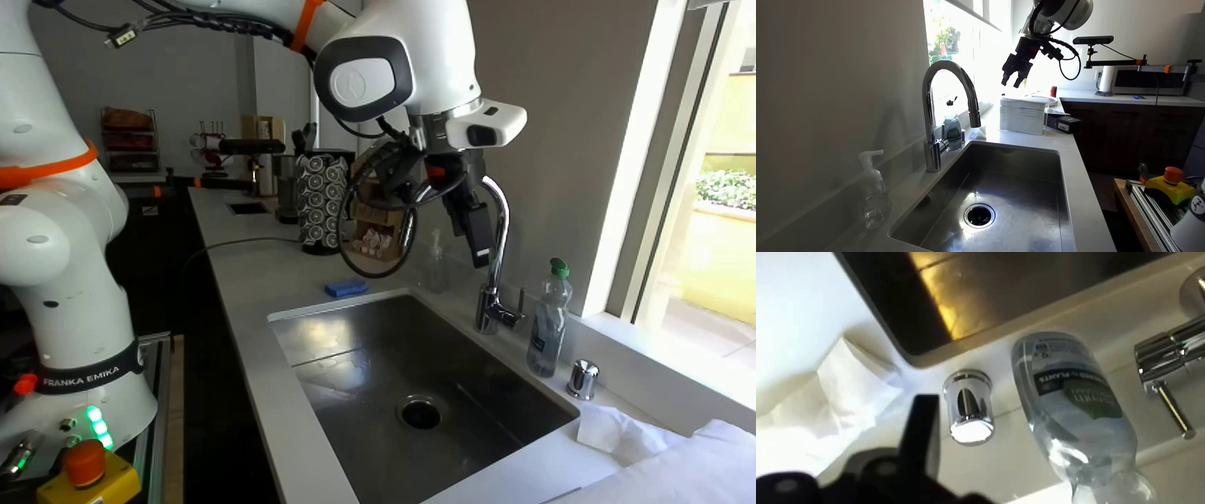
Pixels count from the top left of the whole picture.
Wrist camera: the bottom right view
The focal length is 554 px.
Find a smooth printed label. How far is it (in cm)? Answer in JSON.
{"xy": [1082, 388], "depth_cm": 45.1}
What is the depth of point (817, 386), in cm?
48.3
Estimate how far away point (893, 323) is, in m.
0.59
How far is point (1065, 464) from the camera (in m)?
0.41
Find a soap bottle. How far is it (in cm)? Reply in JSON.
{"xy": [1085, 438], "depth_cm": 41.1}
